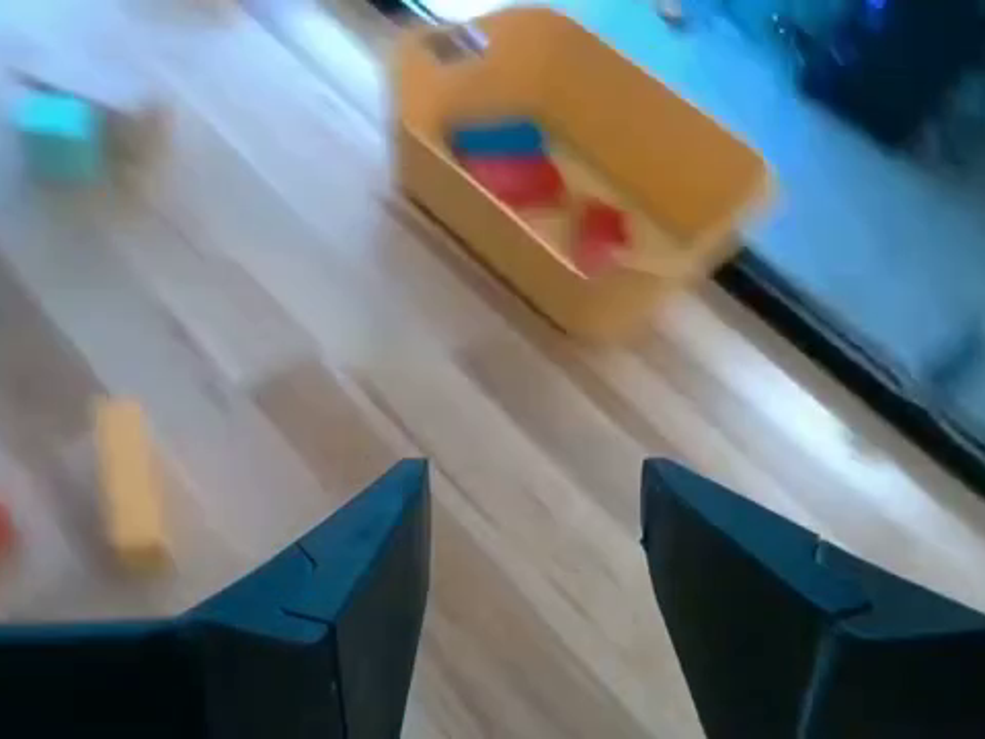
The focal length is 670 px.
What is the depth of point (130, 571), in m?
0.247
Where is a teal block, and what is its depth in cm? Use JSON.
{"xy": [60, 124], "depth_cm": 32.5}
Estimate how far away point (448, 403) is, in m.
0.324
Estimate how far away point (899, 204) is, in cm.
221.4
